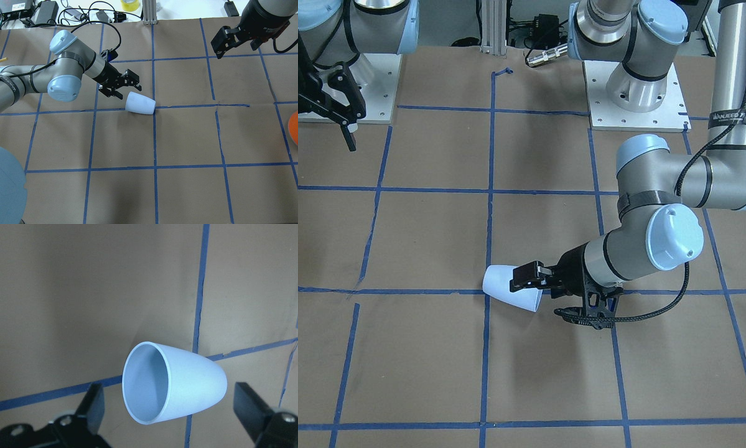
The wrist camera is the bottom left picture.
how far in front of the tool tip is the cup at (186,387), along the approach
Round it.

2 centimeters

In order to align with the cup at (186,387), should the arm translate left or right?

right

